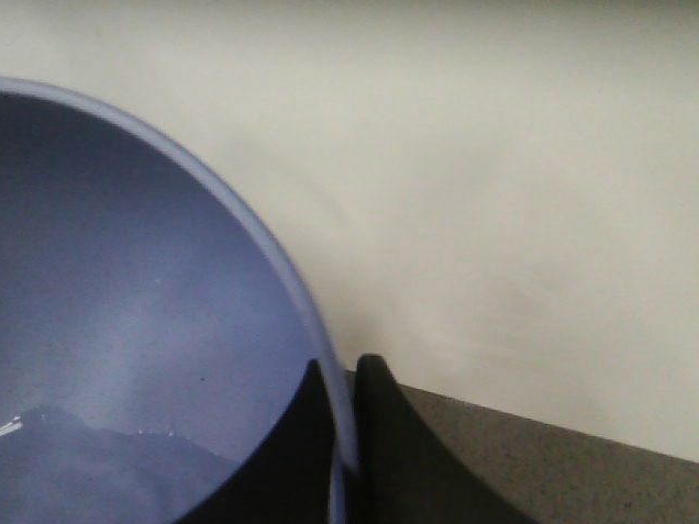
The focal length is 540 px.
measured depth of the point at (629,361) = 0.35 metres
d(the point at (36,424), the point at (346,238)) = 0.22 metres
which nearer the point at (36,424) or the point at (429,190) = The point at (36,424)
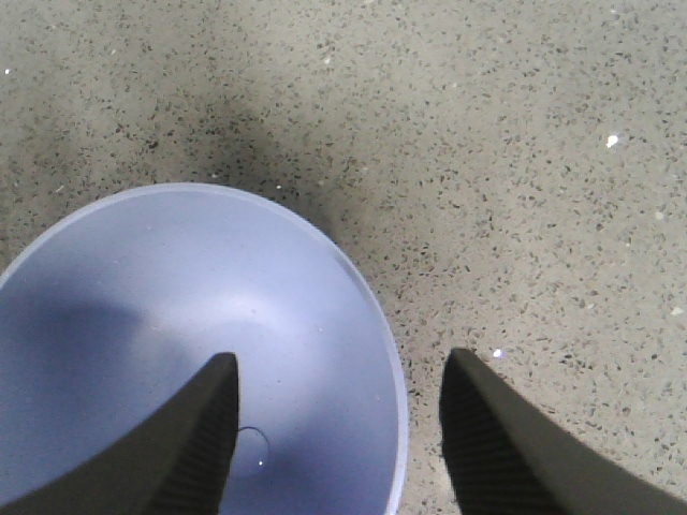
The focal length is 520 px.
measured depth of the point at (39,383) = 0.19 metres
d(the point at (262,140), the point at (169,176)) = 0.05 metres
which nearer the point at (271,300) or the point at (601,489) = The point at (601,489)
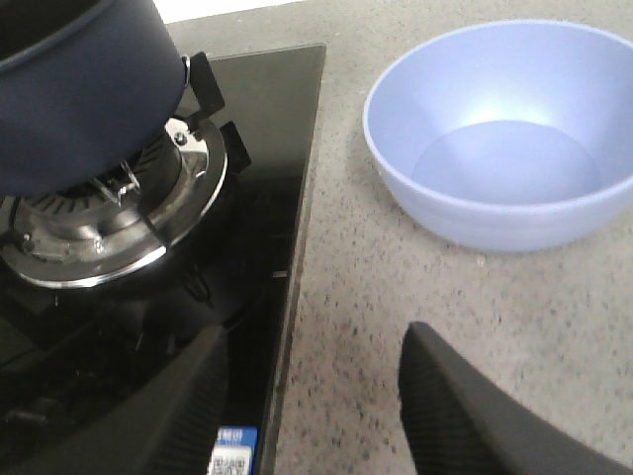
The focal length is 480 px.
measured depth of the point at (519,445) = 0.07 metres
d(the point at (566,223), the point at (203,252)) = 0.22 metres
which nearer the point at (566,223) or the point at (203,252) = The point at (566,223)
